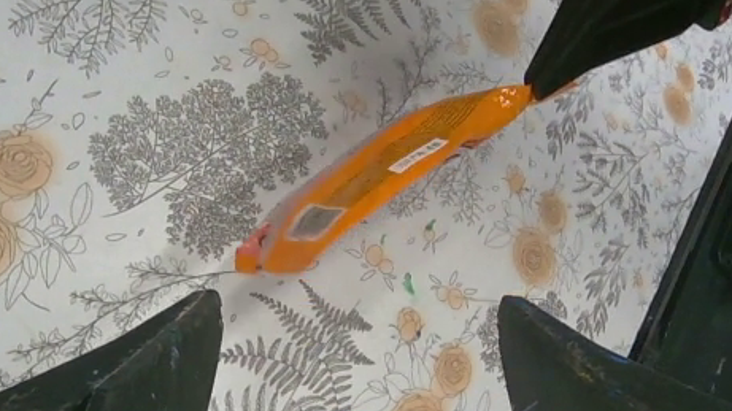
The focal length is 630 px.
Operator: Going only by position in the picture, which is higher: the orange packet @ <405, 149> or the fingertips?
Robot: The orange packet @ <405, 149> is higher in the picture.
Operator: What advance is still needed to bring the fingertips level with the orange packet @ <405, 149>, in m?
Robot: Around 0.119 m forward.
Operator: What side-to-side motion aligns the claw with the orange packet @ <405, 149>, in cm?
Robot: Should be 1.9 cm right.
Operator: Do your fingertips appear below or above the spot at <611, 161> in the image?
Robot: The fingertips appear below the spot at <611, 161> in the image.
